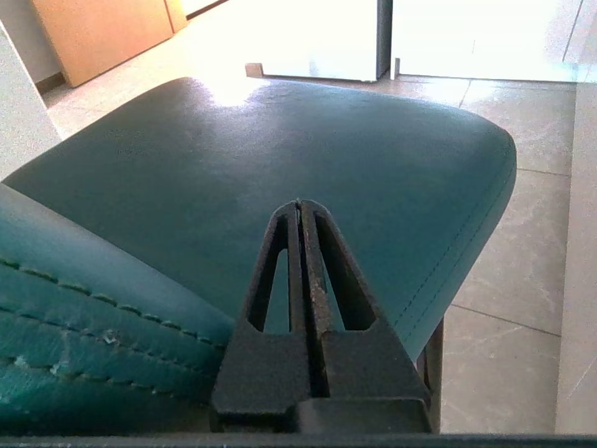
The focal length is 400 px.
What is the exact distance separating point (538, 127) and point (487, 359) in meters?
0.971

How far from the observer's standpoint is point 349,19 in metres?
1.753

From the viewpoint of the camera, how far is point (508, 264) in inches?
38.83

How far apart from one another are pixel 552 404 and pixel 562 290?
278 mm

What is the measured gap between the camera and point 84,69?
213.5cm

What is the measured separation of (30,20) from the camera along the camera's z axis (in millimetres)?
1839

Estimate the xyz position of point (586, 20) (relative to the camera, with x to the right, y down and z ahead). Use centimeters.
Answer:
(96.5, -68.6, 141.3)

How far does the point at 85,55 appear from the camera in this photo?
83.28 inches

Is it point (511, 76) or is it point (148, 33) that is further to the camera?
point (148, 33)

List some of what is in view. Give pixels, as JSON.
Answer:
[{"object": "seat", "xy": [270, 143]}]

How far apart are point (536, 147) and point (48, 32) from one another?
2.246 m

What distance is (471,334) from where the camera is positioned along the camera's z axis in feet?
2.790

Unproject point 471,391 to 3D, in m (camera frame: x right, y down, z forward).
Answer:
(0.317, 0.310, 0.758)

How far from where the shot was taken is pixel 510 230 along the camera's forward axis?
42.32 inches

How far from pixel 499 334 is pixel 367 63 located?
4.476 ft

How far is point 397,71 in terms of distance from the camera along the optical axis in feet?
6.031
